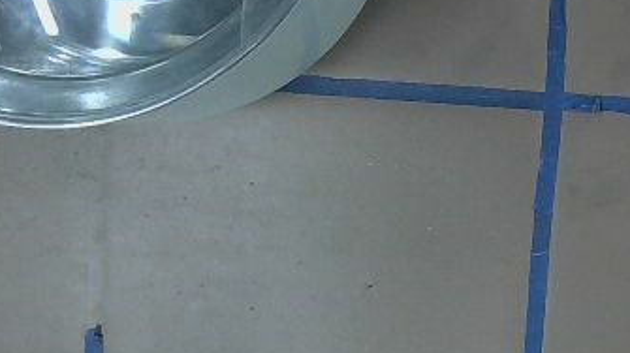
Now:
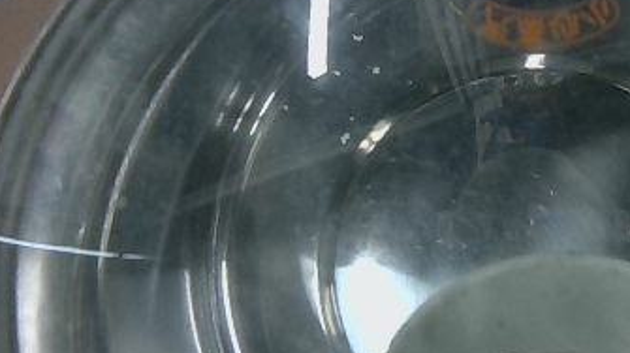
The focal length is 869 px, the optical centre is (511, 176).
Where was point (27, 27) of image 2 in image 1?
out of view
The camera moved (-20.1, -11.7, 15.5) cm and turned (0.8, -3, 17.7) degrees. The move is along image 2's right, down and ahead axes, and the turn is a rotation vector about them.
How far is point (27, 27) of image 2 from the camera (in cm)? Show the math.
In image 1: out of view, so can't triangulate
Depth by eye ≈ 29.9 cm
